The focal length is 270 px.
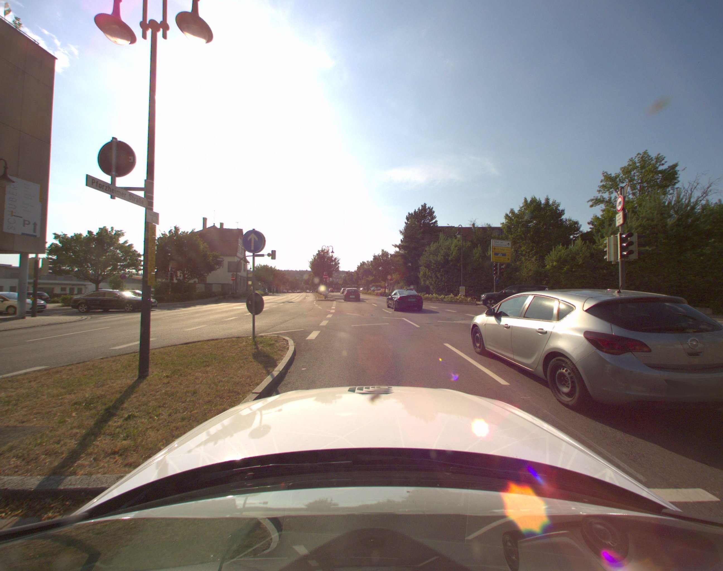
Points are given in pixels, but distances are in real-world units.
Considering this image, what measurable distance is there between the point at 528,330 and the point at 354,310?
45.5 feet

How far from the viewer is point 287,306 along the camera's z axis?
22460 millimetres

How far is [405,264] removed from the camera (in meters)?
40.8

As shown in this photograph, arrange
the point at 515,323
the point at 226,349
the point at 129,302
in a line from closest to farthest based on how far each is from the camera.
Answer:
the point at 515,323, the point at 226,349, the point at 129,302

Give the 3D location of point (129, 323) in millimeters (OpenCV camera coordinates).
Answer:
(-10782, 1774, 12317)

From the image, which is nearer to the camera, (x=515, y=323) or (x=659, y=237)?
(x=515, y=323)

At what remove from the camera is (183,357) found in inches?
217

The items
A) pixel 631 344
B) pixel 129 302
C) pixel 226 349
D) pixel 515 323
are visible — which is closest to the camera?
pixel 631 344

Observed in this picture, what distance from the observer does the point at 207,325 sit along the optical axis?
36.7ft

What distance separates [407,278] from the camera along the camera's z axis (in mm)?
40269

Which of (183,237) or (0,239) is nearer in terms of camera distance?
(0,239)

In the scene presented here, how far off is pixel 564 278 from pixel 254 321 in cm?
2066

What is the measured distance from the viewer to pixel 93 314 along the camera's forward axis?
17071 millimetres

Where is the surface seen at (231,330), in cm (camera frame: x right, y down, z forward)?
(-497, 168, 996)

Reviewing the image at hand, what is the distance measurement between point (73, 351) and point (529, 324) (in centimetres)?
1020

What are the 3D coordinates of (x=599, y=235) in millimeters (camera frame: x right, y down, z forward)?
(15879, -3236, 18417)

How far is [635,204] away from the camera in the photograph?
32479 mm

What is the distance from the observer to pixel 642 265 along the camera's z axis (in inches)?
657

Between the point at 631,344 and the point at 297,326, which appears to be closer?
the point at 631,344

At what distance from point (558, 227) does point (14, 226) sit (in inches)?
1870

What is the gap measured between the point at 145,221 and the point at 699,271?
81.1 feet

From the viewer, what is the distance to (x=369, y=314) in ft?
49.1

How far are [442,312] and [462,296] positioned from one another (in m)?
9.15
